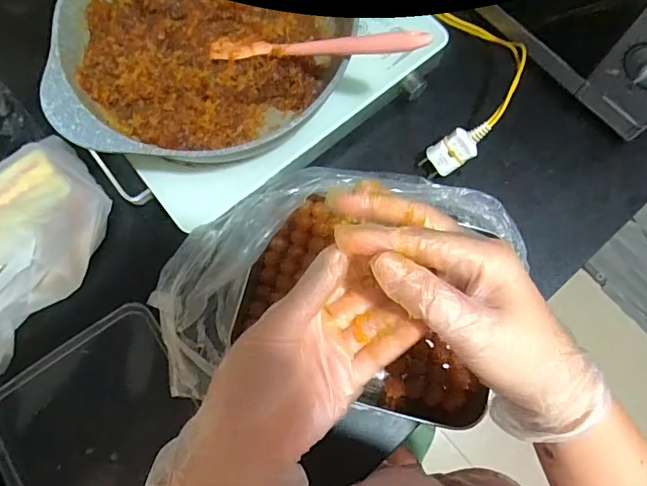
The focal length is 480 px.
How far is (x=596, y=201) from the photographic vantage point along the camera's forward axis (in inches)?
21.03

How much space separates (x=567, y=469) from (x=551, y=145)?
395 millimetres

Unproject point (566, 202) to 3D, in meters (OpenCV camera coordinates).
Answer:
(0.275, -0.046, 0.539)

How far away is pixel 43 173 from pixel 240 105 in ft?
0.698

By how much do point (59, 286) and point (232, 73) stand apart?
11.32 inches

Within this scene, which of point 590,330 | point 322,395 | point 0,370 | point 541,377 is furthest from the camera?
point 590,330

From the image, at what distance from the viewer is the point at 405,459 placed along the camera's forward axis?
1.143m

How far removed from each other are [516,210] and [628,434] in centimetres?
33.3

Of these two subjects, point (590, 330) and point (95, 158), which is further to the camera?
point (590, 330)

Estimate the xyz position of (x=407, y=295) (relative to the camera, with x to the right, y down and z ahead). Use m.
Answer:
(0.042, 0.026, 0.238)

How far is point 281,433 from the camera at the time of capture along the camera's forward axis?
0.246 meters

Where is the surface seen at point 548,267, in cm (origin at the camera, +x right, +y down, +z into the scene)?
(24.3, 2.7, 51.6)

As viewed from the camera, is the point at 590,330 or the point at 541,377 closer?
the point at 541,377

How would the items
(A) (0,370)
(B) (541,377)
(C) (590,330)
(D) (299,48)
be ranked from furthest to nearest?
1. (C) (590,330)
2. (A) (0,370)
3. (D) (299,48)
4. (B) (541,377)

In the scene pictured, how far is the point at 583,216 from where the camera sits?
53.3 centimetres

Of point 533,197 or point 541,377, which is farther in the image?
point 533,197

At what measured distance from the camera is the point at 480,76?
57.6 centimetres

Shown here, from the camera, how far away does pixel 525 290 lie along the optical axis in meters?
0.243

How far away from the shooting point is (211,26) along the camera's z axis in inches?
19.51

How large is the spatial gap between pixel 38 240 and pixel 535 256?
0.520 metres

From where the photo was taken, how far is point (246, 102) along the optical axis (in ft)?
1.595

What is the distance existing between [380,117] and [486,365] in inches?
15.04

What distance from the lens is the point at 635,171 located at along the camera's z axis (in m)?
0.541
